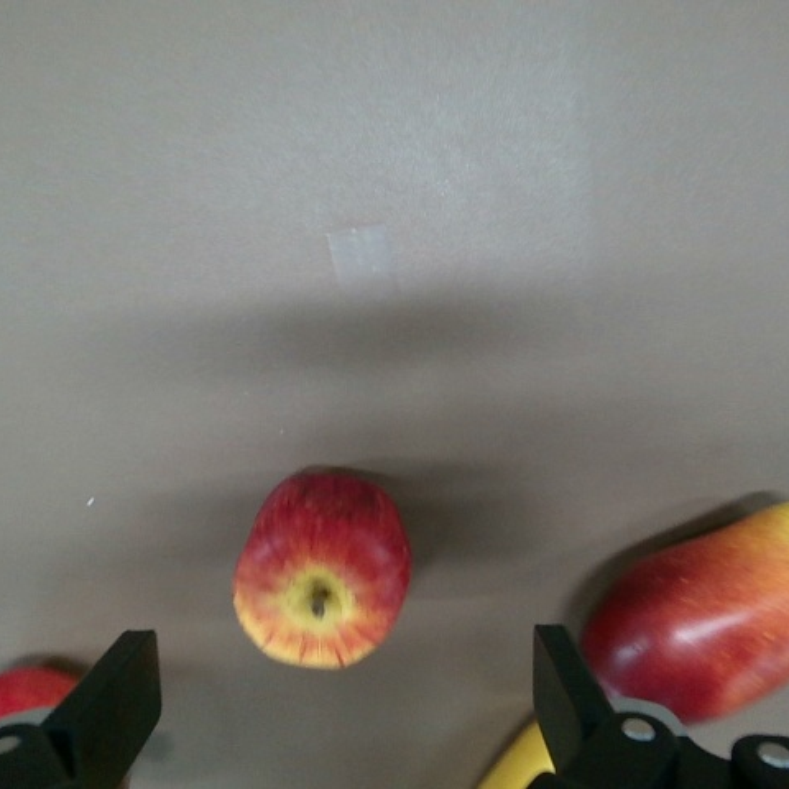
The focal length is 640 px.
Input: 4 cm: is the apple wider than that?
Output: yep
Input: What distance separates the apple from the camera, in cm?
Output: 23 cm
